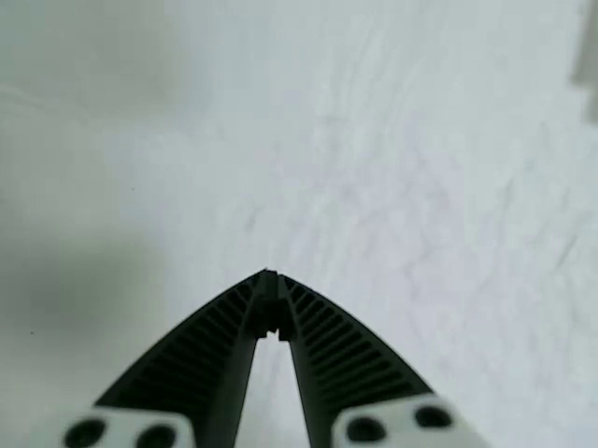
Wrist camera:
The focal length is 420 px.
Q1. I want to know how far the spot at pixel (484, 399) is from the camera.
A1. 22.1 cm

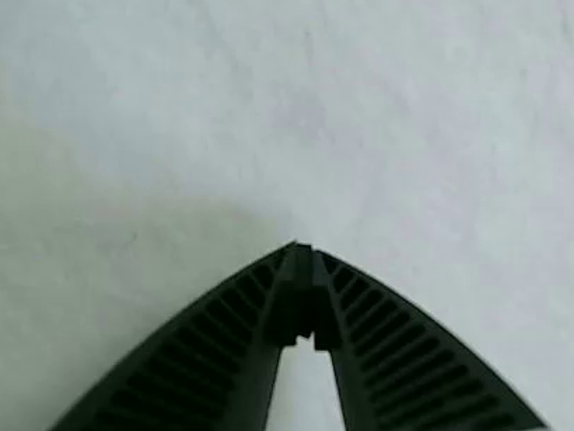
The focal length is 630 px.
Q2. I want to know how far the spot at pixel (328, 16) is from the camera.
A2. 13.4 cm

